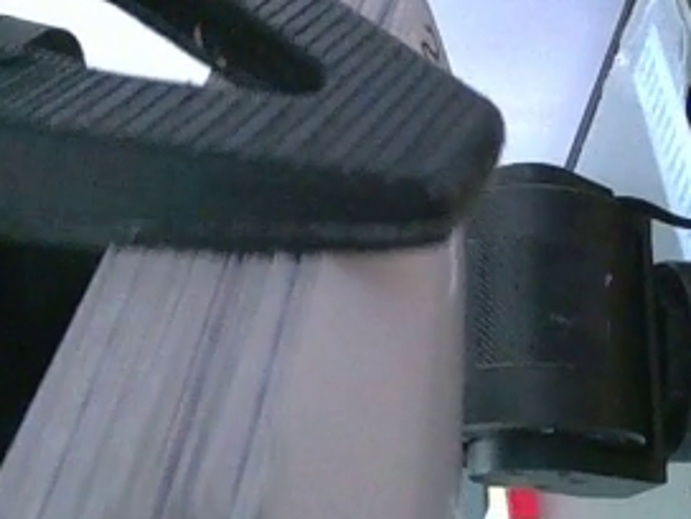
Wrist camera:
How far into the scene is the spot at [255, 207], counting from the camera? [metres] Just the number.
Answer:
0.076
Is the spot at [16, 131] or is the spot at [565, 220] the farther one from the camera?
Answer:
spot at [565, 220]
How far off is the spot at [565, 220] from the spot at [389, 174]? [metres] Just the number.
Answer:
0.199
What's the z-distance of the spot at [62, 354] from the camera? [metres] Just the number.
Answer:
0.071
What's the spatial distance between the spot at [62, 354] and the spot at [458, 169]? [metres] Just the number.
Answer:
0.031
